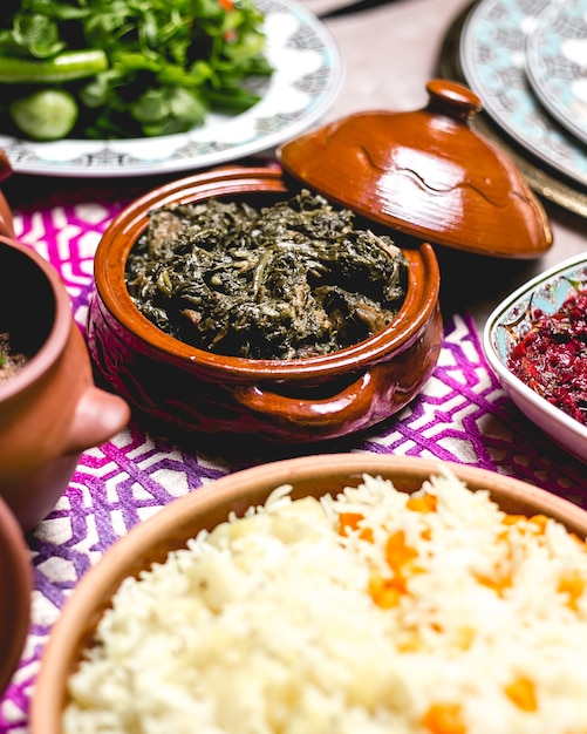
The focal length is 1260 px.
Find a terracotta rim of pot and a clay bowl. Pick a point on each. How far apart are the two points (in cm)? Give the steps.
Terracotta rim of pot: pixel (244, 366), depth: about 56.9 cm
Clay bowl: pixel (246, 381), depth: about 57.0 cm
Gap in the image plane: about 0.7 cm
Depth gap = 57.0 - 56.9 = 0.1 cm
Total distance = sqrt(gap in the image plane^2 + depth gap^2) = sqrt(0.7^2 + 0.1^2) = 0.7 cm
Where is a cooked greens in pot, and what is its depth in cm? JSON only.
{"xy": [265, 277], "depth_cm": 61.3}
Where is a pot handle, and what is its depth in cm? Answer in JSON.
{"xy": [313, 407], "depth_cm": 57.6}
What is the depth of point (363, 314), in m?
0.61
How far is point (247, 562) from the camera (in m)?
0.50
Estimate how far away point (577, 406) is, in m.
0.60
